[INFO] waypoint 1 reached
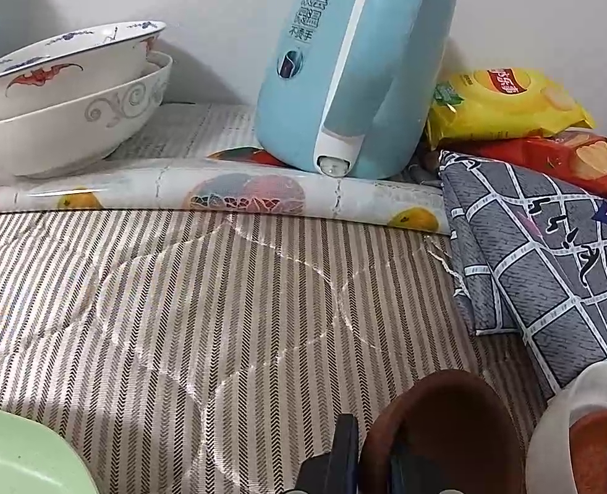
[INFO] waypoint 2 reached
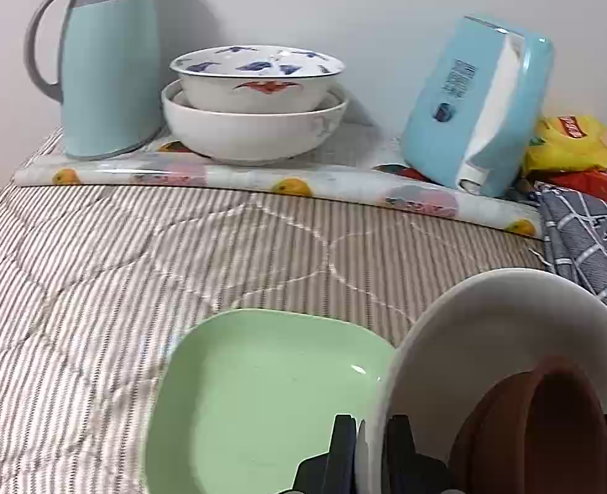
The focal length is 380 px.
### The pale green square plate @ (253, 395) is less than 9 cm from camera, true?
No.

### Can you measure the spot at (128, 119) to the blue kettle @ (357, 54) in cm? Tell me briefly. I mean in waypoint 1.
Around 16.9 cm, point to point.

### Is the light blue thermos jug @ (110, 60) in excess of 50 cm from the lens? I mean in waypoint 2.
No.

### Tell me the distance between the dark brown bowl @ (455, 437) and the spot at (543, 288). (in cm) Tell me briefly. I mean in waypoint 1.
It's about 12.2 cm.

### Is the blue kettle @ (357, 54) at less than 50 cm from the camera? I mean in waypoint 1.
Yes.

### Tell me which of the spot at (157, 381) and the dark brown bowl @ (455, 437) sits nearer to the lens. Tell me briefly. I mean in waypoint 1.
The dark brown bowl @ (455, 437), I think.

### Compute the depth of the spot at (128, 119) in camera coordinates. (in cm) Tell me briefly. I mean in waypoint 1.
Around 25.3 cm.

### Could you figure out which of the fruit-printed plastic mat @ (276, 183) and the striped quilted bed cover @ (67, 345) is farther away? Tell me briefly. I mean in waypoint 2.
My answer is the fruit-printed plastic mat.

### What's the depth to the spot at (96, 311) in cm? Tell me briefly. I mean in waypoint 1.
Depth: 19.6 cm.

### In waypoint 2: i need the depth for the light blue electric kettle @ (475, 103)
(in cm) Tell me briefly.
Roughly 33.5 cm.

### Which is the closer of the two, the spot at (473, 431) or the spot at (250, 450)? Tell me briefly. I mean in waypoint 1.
The spot at (473, 431), I think.

